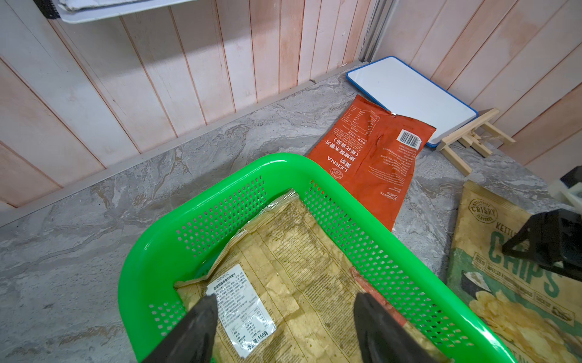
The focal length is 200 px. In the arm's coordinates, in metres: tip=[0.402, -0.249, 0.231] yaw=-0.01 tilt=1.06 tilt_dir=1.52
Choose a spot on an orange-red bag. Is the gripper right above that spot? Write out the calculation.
Orange-red bag: at (374, 141)
Where the gripper would land: (275, 319)
Offset right in the picture ≈ 0.205 m
Offset up in the picture ≈ 0.306 m
Picture right, in the arm's axes = (cos(yaw), sin(yaw)) = (cos(-0.01), sin(-0.01)) = (1.000, -0.010)
Picture up, in the arm's axes = (-sin(yaw), cos(yaw)) = (0.010, 1.000)
Move = offset right × picture right + offset up × picture up = 0.205 × (1.000, -0.010) + 0.306 × (0.010, 1.000) = (0.208, 0.304) m
New position = tip + move = (0.402, -0.249) + (0.208, 0.304) = (0.610, 0.055) m
Length of the move = √(0.208² + 0.304²) = 0.368 m
Lined up (within 0.02 m)? 0.368 ≥ 0.02, so no
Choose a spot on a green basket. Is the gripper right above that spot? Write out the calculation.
Green basket: at (174, 252)
Where the gripper would land: (275, 319)
Offset right in the picture ≈ -0.125 m
Offset up in the picture ≈ 0.062 m
Picture right, in the arm's axes = (cos(yaw), sin(yaw)) = (cos(-0.01), sin(-0.01)) = (1.000, -0.010)
Picture up, in the arm's axes = (-sin(yaw), cos(yaw)) = (0.010, 1.000)
Move = offset right × picture right + offset up × picture up = -0.125 × (1.000, -0.010) + 0.062 × (0.010, 1.000) = (-0.124, 0.063) m
New position = tip + move = (0.402, -0.249) + (-0.124, 0.063) = (0.278, -0.186) m
Length of the move = √((-0.124)² + 0.063²) = 0.139 m
Lined up (within 0.02 m)? 0.139 ≥ 0.02, so no
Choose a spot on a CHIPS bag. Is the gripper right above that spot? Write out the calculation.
CHIPS bag: at (526, 300)
Where the gripper would land: (275, 319)
Offset right in the picture ≈ 0.388 m
Offset up in the picture ≈ 0.025 m
Picture right, in the arm's axes = (cos(yaw), sin(yaw)) = (cos(-0.01), sin(-0.01)) = (1.000, -0.010)
Picture up, in the arm's axes = (-sin(yaw), cos(yaw)) = (0.010, 1.000)
Move = offset right × picture right + offset up × picture up = 0.388 × (1.000, -0.010) + 0.025 × (0.010, 1.000) = (0.388, 0.021) m
New position = tip + move = (0.402, -0.249) + (0.388, 0.021) = (0.790, -0.228) m
Length of the move = √(0.388² + 0.021²) = 0.389 m
Lined up (within 0.02 m)? 0.389 ≥ 0.02, so no
